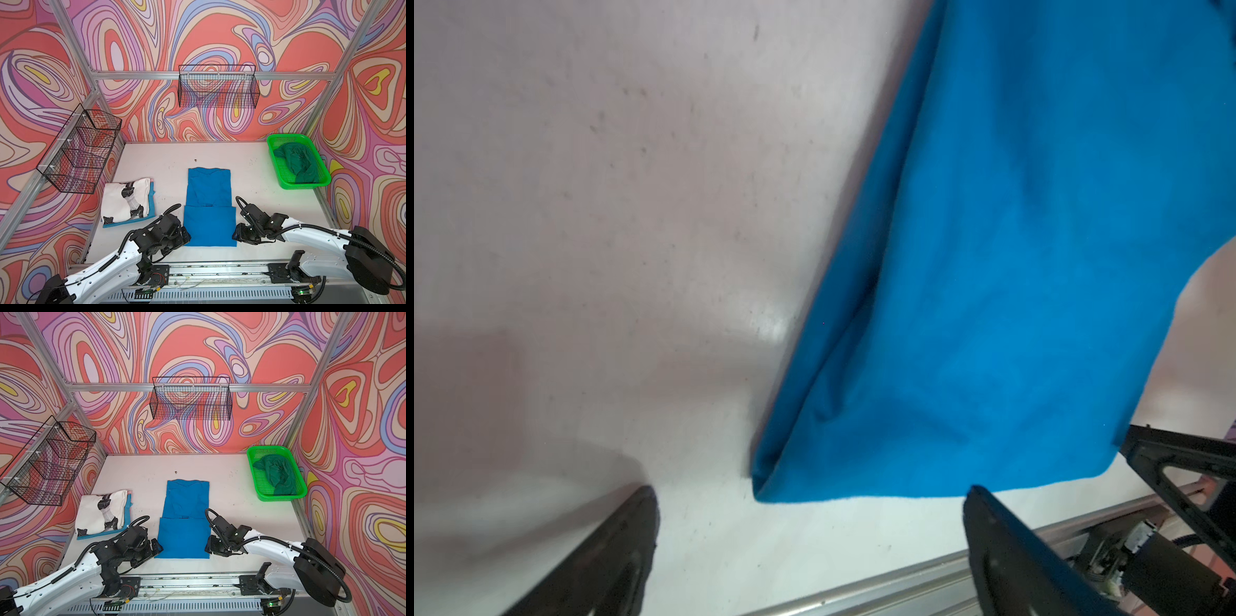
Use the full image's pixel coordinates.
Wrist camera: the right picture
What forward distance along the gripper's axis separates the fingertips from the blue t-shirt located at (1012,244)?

5 cm

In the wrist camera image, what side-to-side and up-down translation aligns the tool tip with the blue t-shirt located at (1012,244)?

Right 7 cm and up 5 cm

